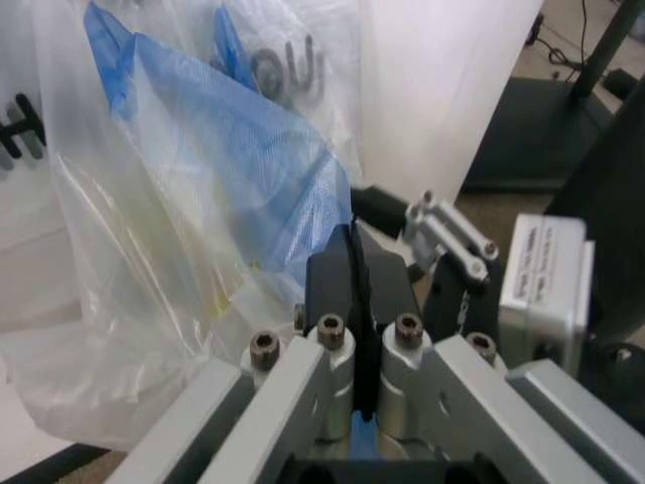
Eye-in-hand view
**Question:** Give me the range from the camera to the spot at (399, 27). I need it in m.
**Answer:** The range from the camera to the spot at (399, 27) is 0.348 m.

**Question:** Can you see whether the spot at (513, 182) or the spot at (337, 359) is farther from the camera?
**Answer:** Of the spot at (513, 182) and the spot at (337, 359), the one sitting further away is the spot at (513, 182).

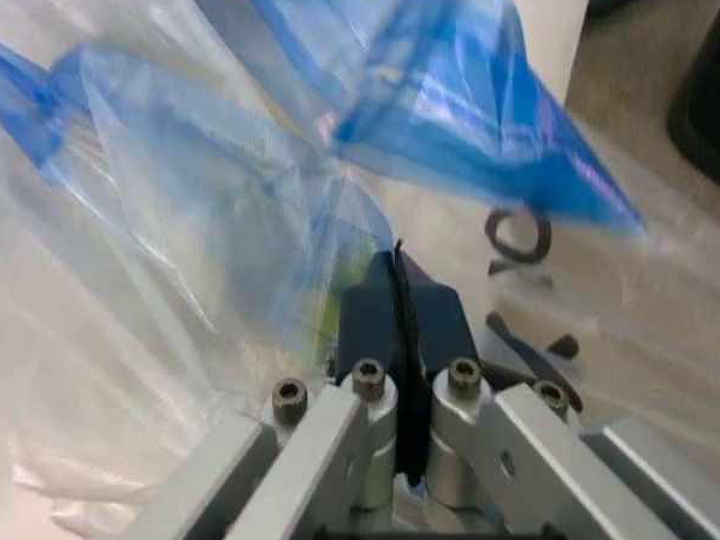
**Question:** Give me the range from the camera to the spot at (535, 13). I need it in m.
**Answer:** The range from the camera to the spot at (535, 13) is 0.451 m.

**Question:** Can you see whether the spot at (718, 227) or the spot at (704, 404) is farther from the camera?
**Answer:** Of the spot at (718, 227) and the spot at (704, 404), the one sitting further away is the spot at (718, 227).

